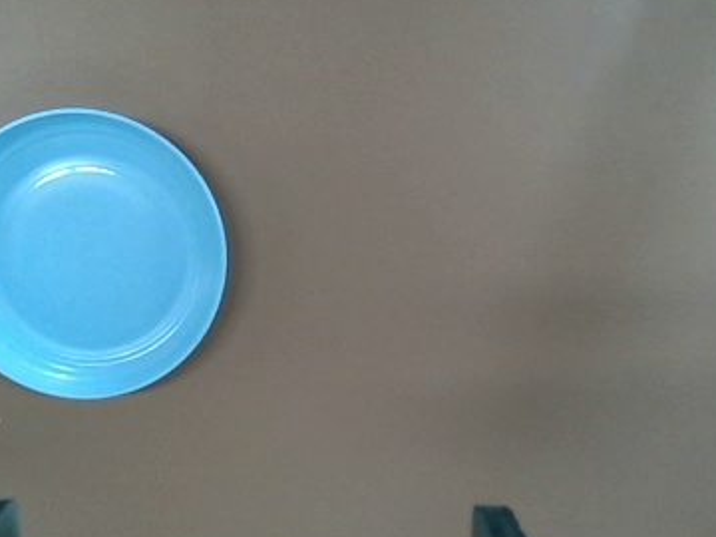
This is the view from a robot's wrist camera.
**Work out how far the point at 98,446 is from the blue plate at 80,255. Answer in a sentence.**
The real-world distance between the point at 98,446 and the blue plate at 80,255 is approximately 140 millimetres.

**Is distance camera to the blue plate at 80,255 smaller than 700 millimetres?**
yes

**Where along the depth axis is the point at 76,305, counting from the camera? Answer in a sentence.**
The picture puts the point at 76,305 at a depth of 528 millimetres.

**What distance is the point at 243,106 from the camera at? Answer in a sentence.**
In camera coordinates, the point at 243,106 has a depth of 521 millimetres.

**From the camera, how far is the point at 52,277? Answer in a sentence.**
Along the camera's viewing axis, the point at 52,277 is 524 millimetres out.

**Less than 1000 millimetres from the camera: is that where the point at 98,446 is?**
yes

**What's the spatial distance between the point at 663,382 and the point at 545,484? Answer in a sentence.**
Between the point at 663,382 and the point at 545,484, the distance is 112 millimetres.

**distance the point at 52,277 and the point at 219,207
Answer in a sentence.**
The vector from the point at 52,277 to the point at 219,207 has a length of 127 millimetres.

